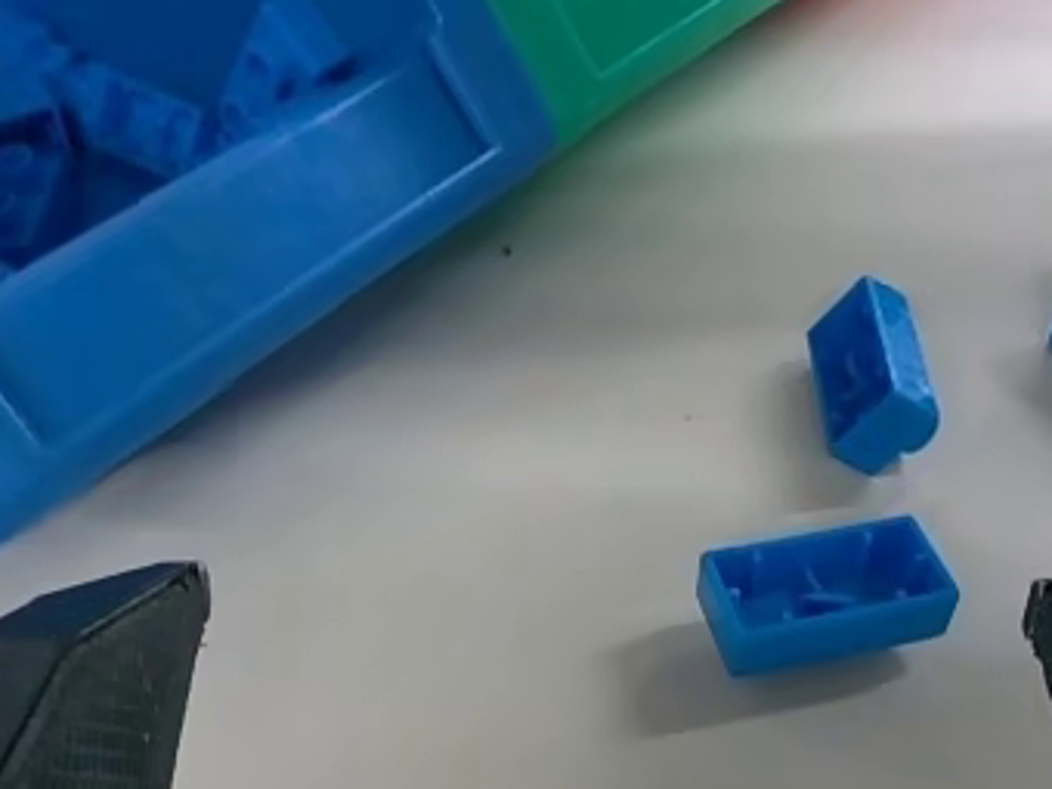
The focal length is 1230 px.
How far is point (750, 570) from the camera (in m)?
0.173
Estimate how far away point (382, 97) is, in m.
0.212
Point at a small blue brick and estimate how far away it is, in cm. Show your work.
Pixel: (849, 592)
Edges: (706, 619), (949, 572)
Span in the image = sqrt((949 - 706)^2 + (619 - 572)^2) = 248 px
True span ≈ 3.4 cm
Depth = focal length * true span / span in the image = 1230 * 3.4 / 248 = 16.9 cm
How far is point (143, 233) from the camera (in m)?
0.188
